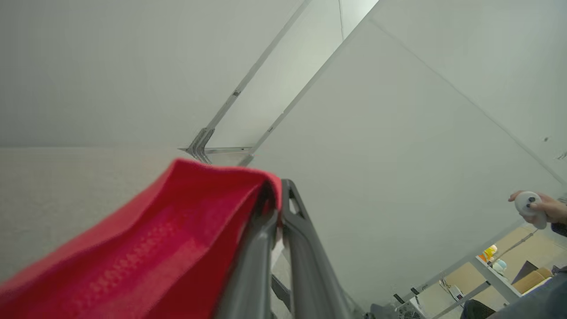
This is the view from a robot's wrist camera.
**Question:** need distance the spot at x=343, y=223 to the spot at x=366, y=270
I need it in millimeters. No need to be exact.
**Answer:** 197

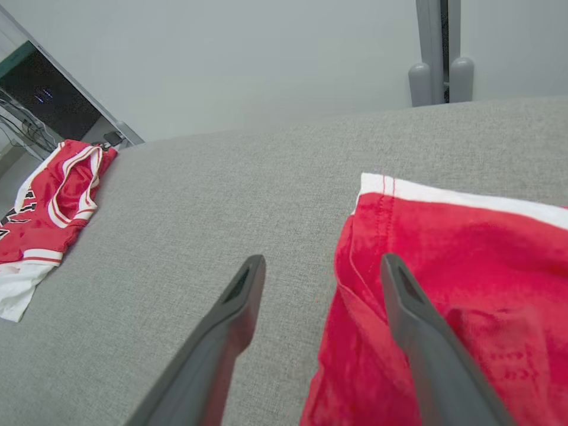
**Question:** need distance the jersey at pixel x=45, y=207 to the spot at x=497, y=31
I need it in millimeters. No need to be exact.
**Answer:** 749

